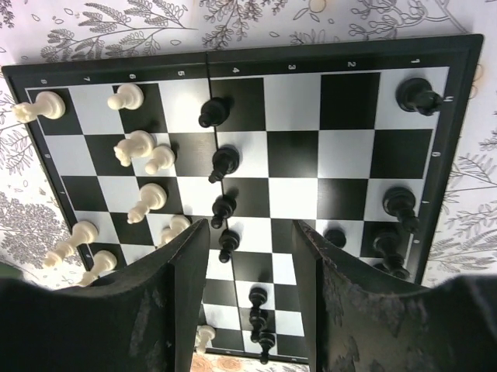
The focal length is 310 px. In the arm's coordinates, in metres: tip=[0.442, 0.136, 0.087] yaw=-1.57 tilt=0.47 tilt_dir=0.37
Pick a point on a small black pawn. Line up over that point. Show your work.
Small black pawn: at (228, 239)
Spot straight below the gripper: (265, 181)
Offset right in the picture ≈ -0.026 m
Offset up in the picture ≈ -0.046 m
Picture right, in the arm's axes = (cos(yaw), sin(yaw)) = (cos(-1.57), sin(-1.57)) = (0.001, -1.000)
Picture up, in the arm's axes = (-sin(yaw), cos(yaw)) = (1.000, 0.001)
Move = offset right * picture right + offset up * picture up = -0.026 * (0.001, -1.000) + (-0.046) * (1.000, 0.001) = (-0.046, 0.026) m
Goal = tip + move = (0.442, 0.136) + (-0.046, 0.026) = (0.396, 0.162) m
Length of the move = sqrt((-0.046)^2 + 0.026^2) = 0.053 m
Lined up already (within 0.02 m)? 0.053 >= 0.02, so no
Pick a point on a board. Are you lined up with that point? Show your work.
Board: at (323, 137)
Spot straight below the gripper: (265, 181)
Offset right in the picture ≈ 0.035 m
Offset up in the picture ≈ 0.032 m
Picture right, in the arm's axes = (cos(yaw), sin(yaw)) = (cos(-1.57), sin(-1.57)) = (0.001, -1.000)
Picture up, in the arm's axes = (-sin(yaw), cos(yaw)) = (1.000, 0.001)
Move = offset right * picture right + offset up * picture up = 0.035 * (0.001, -1.000) + 0.032 * (1.000, 0.001) = (0.032, -0.035) m
Goal = tip + move = (0.442, 0.136) + (0.032, -0.035) = (0.474, 0.101) m
Length of the move = sqrt(0.032^2 + (-0.035)^2) = 0.047 m
Lined up (within 0.02 m)? 0.047 >= 0.02, so no
